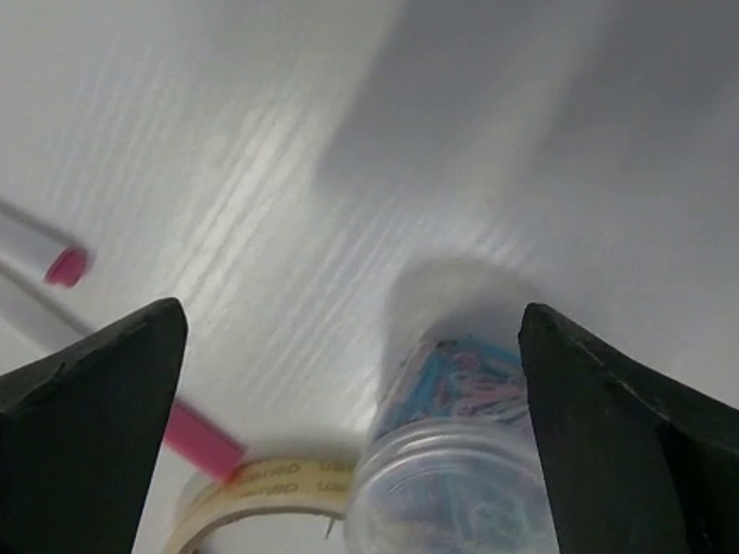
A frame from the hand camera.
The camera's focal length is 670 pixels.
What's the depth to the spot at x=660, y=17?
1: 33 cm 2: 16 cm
2
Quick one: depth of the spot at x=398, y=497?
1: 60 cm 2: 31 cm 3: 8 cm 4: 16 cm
4
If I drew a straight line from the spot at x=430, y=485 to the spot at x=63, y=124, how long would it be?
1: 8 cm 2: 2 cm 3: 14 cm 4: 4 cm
3
